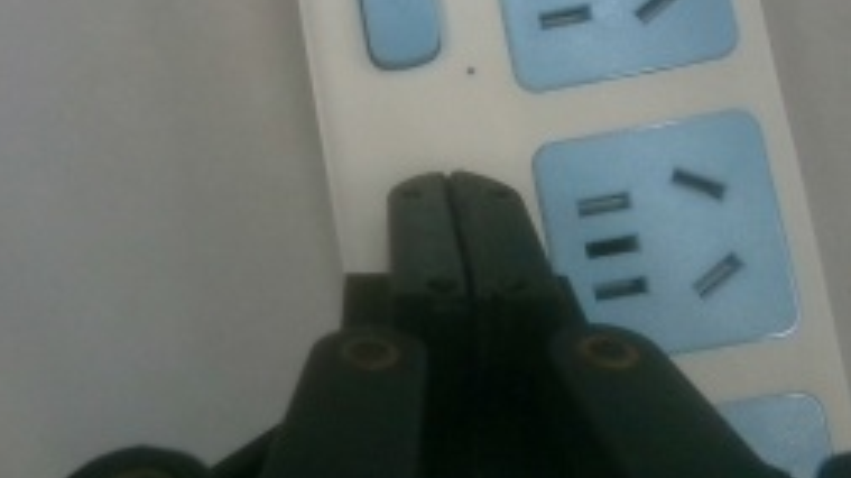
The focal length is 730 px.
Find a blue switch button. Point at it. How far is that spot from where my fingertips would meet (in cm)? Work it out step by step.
Where the fingertips would meet: at (440, 224), depth: about 11.2 cm
Blue switch button: at (398, 11), depth: about 11.3 cm
Ahead = object depth - fingertip depth = 11.3 - 11.2 = 0.1 cm
Right of the fingertips: about -0.6 cm
Down from the fingertips: about -3.3 cm
Total distance = sqrt(ahead^2 + right^2 + down^2) = sqrt(0.1^2 + (-0.6)^2 + (-3.3)^2) = 3.4 cm
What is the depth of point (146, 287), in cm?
14.4
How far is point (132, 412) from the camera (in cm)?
14.2
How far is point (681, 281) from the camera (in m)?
0.107
